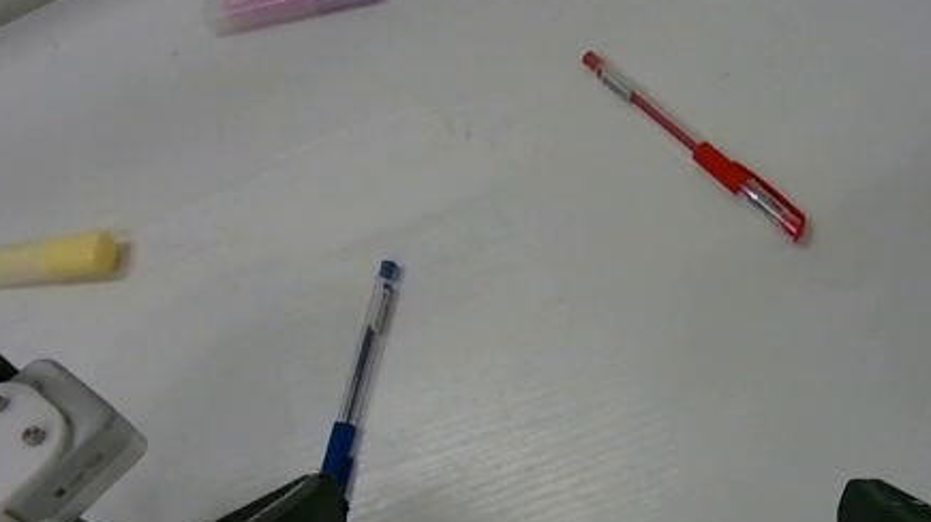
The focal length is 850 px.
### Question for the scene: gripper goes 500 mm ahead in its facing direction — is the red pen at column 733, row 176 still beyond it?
No

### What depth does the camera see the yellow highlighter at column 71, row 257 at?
~464 mm

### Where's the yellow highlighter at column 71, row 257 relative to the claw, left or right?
Left

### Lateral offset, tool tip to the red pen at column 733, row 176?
Right by 64 mm

